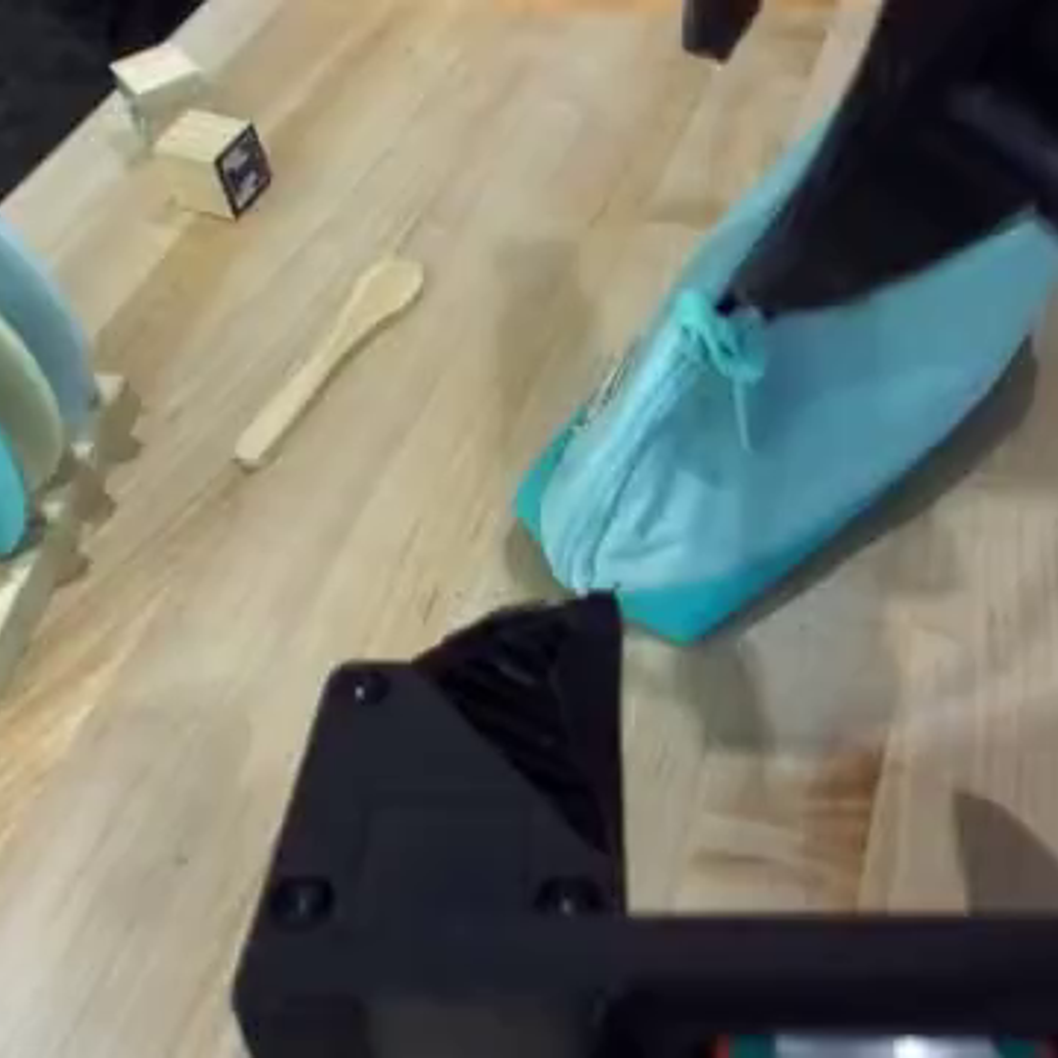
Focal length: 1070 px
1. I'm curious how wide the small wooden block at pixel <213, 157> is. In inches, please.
1.6 in
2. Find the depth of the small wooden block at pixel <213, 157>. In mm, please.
428 mm
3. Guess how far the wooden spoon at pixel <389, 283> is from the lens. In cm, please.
42.0 cm
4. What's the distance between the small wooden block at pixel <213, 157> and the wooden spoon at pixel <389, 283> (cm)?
8.9 cm
